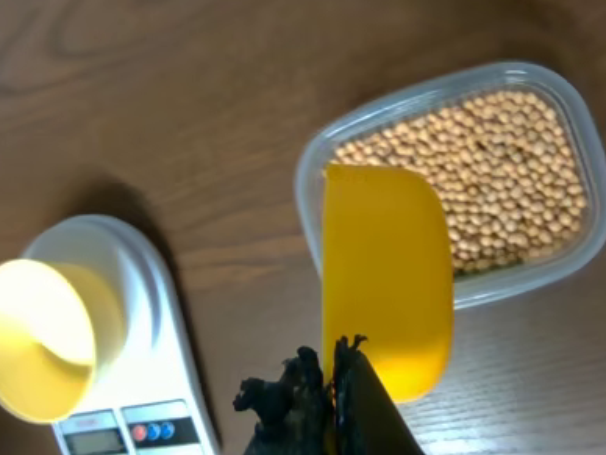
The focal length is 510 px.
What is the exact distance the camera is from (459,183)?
11.48 inches

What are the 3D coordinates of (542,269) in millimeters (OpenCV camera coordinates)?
(122, 21, 256)

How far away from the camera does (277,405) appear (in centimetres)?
7.8

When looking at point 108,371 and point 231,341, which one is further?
point 231,341

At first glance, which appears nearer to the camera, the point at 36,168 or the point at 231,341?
the point at 231,341

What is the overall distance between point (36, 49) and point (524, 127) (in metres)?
0.415

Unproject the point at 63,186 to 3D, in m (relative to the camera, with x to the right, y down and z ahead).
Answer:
(-0.213, -0.036, 0.452)

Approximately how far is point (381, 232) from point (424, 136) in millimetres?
200

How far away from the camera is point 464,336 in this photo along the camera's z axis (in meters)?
0.341

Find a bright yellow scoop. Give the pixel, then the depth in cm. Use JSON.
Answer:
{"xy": [388, 277], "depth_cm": 10.6}

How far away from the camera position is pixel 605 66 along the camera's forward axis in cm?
29.8

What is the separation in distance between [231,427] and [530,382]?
229mm

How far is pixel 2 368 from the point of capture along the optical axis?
0.395m

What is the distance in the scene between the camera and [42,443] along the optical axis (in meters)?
0.486

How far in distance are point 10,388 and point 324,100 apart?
32.0 cm

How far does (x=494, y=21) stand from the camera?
1.044 feet

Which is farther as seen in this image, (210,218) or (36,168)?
(36,168)

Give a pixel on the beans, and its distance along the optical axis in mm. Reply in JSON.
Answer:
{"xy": [489, 182], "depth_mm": 285}

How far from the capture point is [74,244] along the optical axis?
1.322 ft
